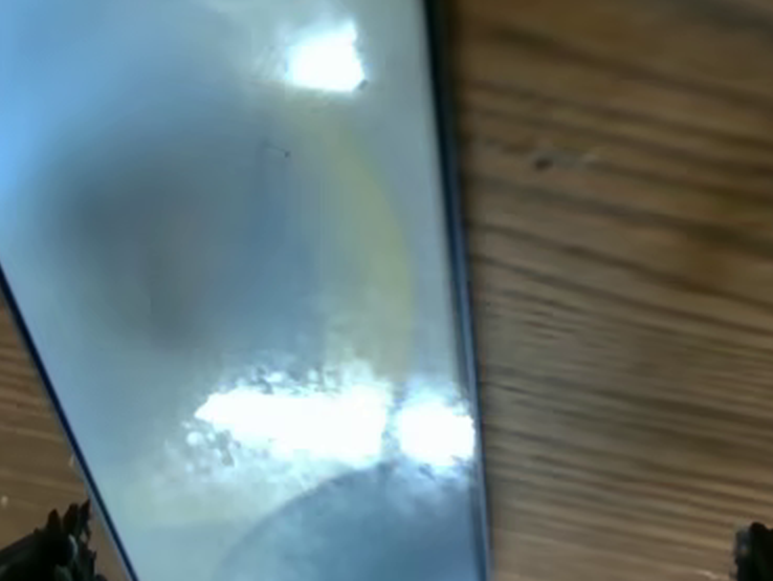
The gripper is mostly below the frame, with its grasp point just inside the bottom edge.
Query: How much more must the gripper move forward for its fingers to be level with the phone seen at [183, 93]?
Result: Approx. 1.2 inches.
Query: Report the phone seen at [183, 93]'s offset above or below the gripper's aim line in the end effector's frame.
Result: 2.3 inches up.
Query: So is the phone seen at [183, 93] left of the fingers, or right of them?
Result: Left.
